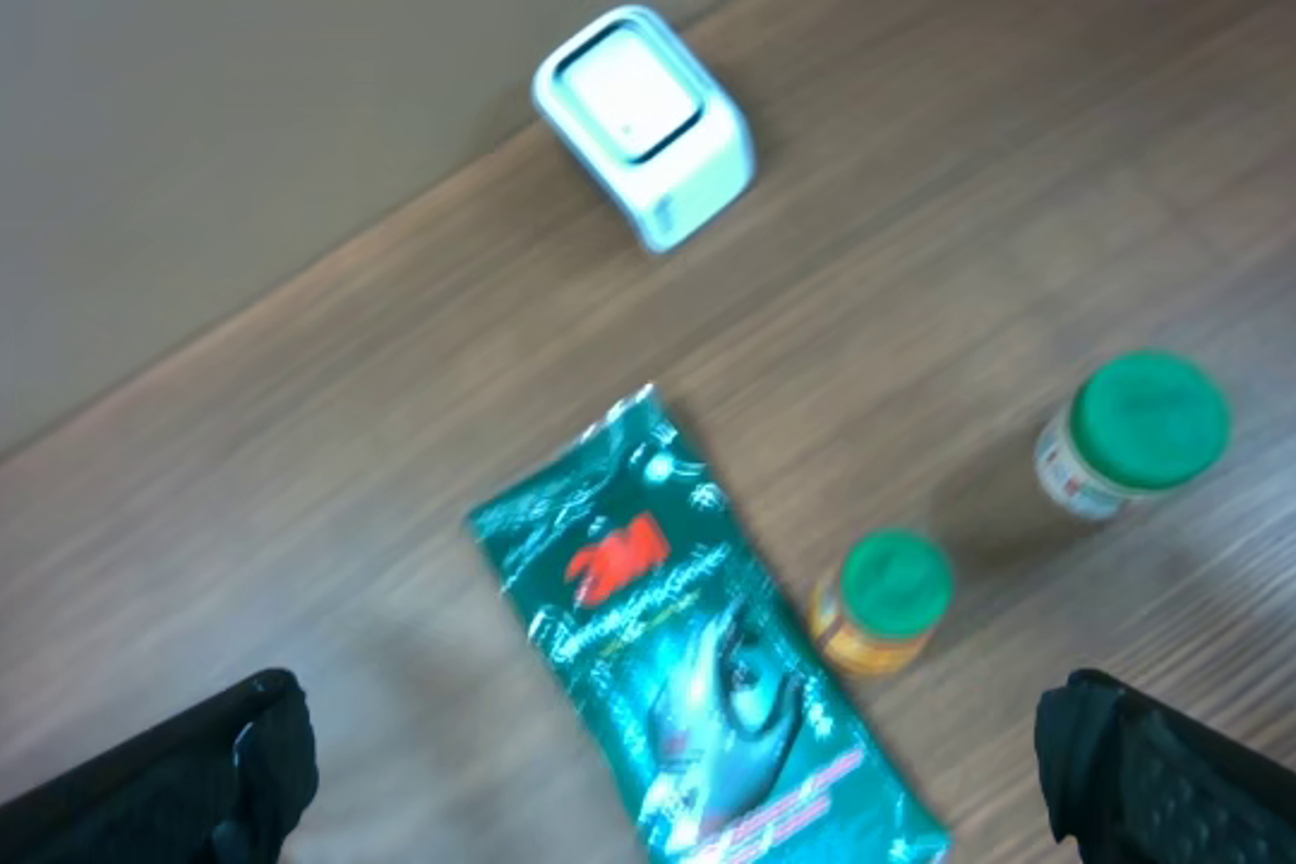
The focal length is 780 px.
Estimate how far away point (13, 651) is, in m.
0.512
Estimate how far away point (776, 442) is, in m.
0.476
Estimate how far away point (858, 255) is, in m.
0.508
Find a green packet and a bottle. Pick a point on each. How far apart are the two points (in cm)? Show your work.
Green packet: at (759, 778), depth ≈ 40.3 cm
Bottle: at (1136, 435), depth ≈ 36.4 cm
Difference in the image plane ≈ 24.9 cm
Depth difference = 40.3 - 36.4 = 3.9 cm
Distance = √(difference in the image plane² + depth difference²) = √(24.9² + 3.9²) = 25.2 cm
